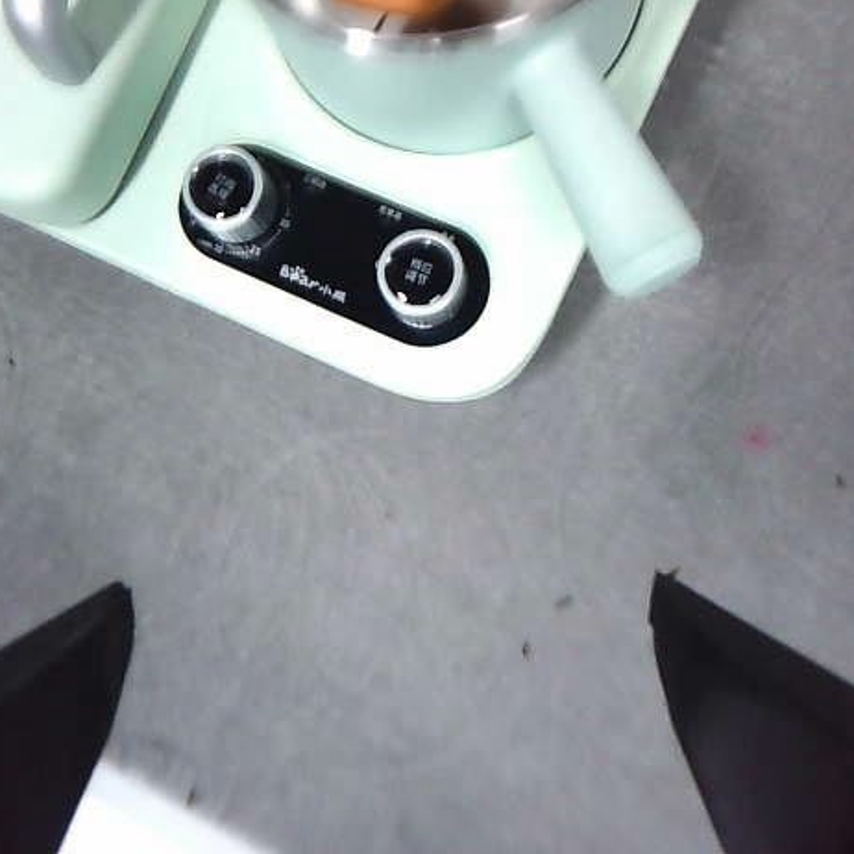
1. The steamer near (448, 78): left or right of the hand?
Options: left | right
right
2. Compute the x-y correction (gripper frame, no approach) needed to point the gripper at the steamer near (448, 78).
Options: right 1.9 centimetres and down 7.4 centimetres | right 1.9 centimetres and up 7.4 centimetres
right 1.9 centimetres and up 7.4 centimetres
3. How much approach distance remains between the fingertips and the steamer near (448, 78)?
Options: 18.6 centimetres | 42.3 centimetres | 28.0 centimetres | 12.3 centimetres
18.6 centimetres
